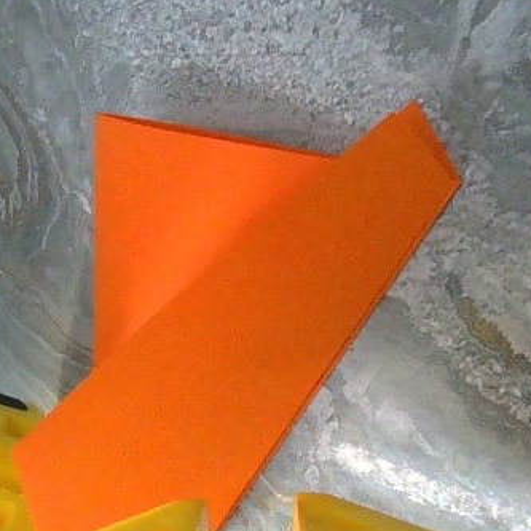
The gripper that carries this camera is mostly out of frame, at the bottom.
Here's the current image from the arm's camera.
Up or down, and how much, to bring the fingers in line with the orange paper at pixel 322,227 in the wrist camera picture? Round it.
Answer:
up by 0.03 m
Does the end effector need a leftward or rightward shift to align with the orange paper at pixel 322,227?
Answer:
right
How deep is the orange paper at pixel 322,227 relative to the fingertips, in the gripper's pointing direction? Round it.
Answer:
~0.04 m
